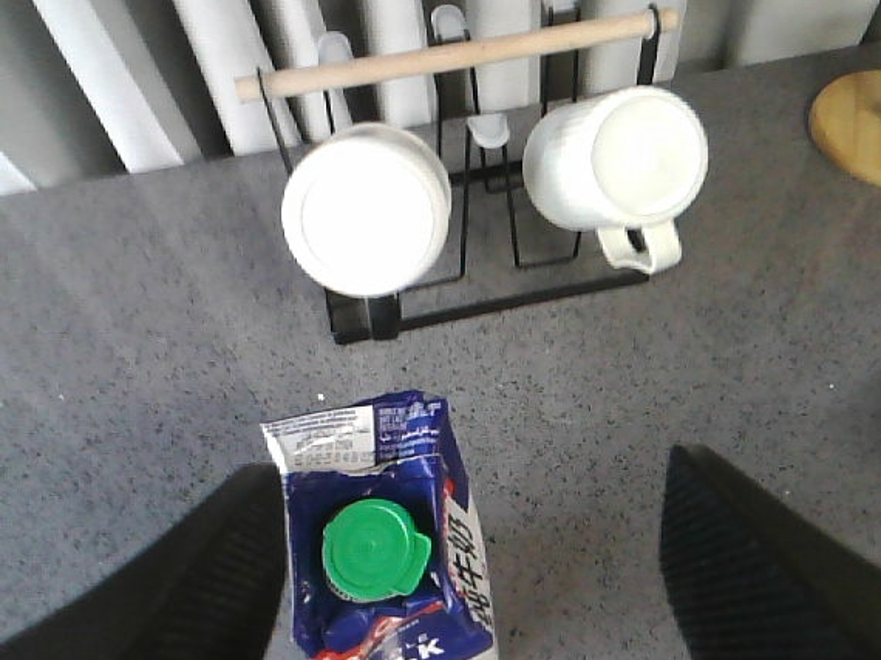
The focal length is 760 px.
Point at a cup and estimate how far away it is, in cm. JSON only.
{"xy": [615, 161], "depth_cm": 41.6}
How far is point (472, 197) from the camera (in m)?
0.596
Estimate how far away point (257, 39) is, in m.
0.554
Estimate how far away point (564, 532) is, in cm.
45.2
